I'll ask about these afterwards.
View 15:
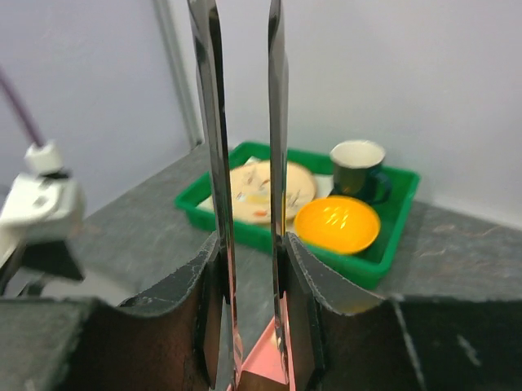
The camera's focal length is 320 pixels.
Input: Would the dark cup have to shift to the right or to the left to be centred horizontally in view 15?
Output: left
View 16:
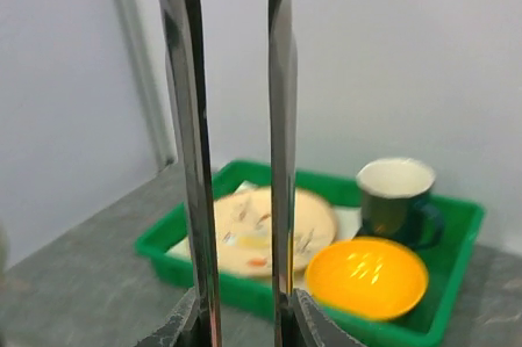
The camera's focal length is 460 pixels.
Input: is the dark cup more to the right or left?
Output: right
